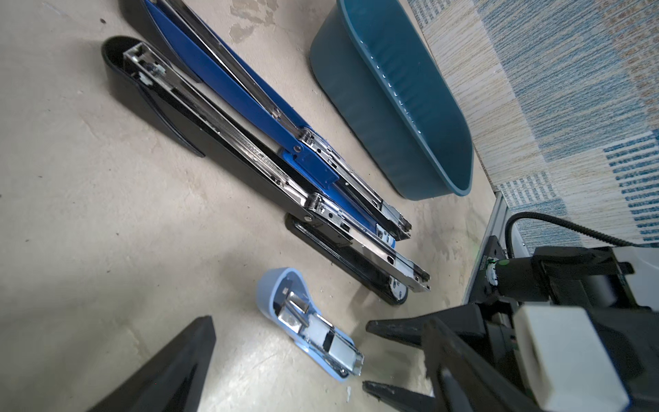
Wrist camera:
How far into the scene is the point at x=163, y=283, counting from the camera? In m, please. ~0.13 metres
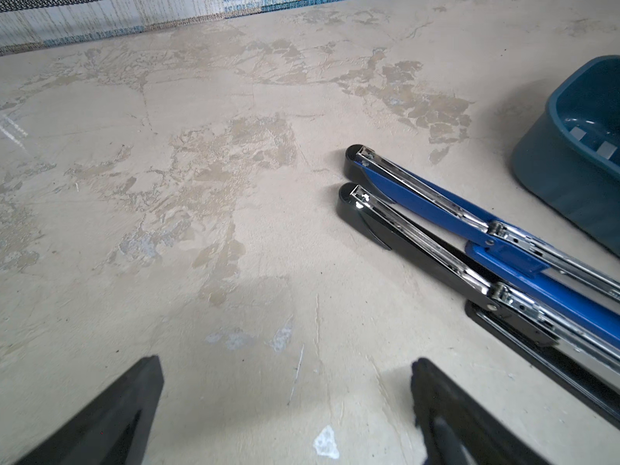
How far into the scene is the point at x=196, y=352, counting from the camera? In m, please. ~0.20 metres
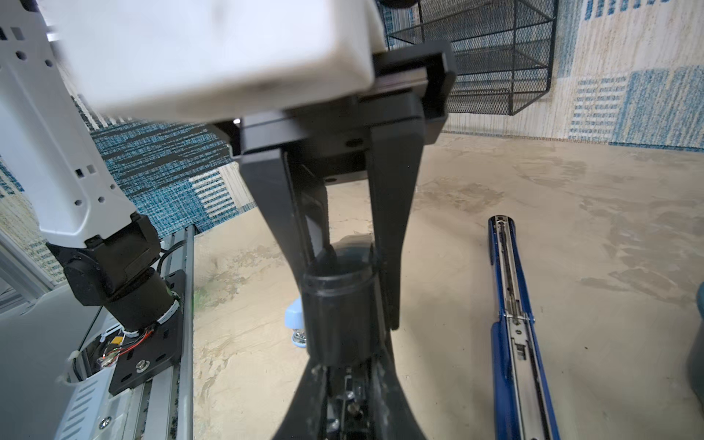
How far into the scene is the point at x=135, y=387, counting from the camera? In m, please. ~0.27 metres
